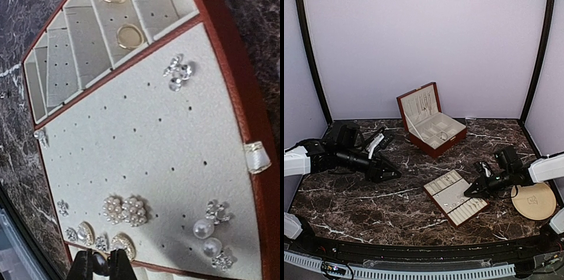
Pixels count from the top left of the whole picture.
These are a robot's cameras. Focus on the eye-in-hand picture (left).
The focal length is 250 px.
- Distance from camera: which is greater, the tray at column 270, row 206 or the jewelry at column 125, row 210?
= jewelry
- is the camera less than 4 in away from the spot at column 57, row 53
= no
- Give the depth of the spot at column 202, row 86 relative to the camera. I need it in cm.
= 7.6
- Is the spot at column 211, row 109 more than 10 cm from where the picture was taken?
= no
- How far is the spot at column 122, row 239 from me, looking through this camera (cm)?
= 11.5
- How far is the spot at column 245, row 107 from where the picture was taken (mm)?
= 69
